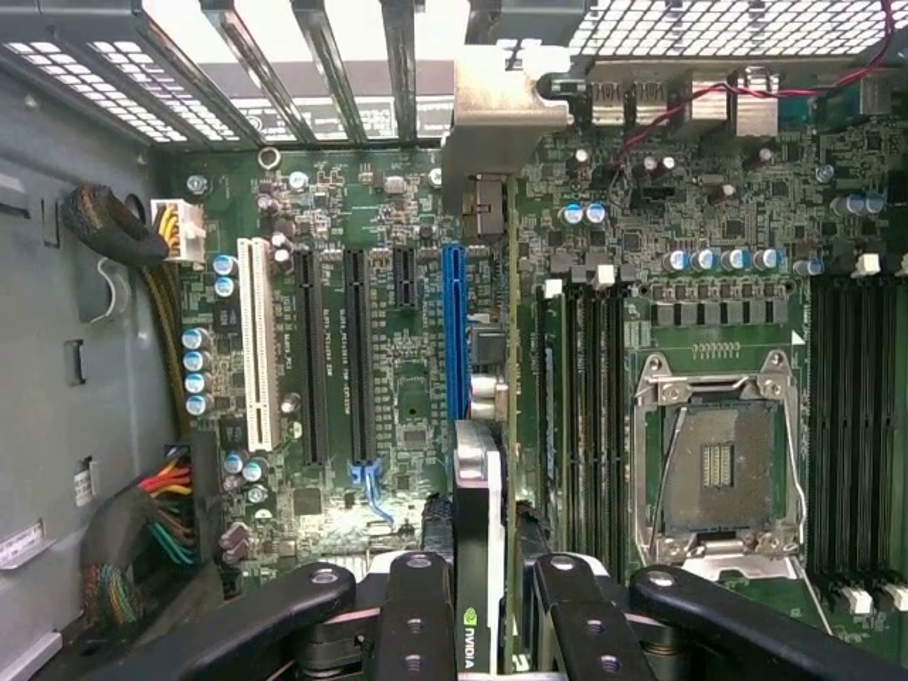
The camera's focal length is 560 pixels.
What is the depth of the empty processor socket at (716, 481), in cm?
24.6
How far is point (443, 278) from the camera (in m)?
0.24
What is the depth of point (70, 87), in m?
0.16
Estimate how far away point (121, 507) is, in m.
0.18
